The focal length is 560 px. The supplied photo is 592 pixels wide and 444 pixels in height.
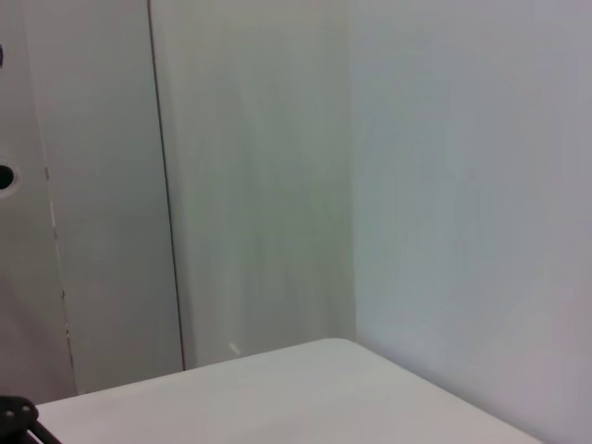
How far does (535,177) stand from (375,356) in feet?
1.097

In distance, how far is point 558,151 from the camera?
44.8 centimetres

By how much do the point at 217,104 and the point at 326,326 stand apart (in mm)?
638

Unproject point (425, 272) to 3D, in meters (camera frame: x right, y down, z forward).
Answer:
(0.134, 0.053, 0.611)

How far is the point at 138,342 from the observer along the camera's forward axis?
1.915m

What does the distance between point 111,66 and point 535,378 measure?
5.274 ft

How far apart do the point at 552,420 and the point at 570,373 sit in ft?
0.170

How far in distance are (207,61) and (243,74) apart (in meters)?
0.216

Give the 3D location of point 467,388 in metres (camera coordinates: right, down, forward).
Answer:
(0.169, 0.168, 0.578)

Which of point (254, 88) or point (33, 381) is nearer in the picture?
point (254, 88)

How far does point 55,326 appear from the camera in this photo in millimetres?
1819

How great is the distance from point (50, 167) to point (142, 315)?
0.563 m

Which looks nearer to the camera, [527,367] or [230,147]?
[527,367]

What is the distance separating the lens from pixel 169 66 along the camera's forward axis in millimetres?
1654

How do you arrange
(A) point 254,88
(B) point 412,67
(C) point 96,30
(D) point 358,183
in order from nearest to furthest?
1. (B) point 412,67
2. (D) point 358,183
3. (A) point 254,88
4. (C) point 96,30

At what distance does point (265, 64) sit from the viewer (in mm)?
1131

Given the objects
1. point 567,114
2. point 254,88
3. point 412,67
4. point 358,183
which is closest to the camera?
point 567,114

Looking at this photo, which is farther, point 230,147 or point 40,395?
point 40,395

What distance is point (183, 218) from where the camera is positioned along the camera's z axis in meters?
1.748

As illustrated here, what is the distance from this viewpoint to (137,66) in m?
1.773

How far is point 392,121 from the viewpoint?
624mm

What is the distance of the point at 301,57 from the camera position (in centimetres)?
101.0

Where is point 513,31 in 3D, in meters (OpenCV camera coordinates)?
(0.176, -0.160, 0.470)
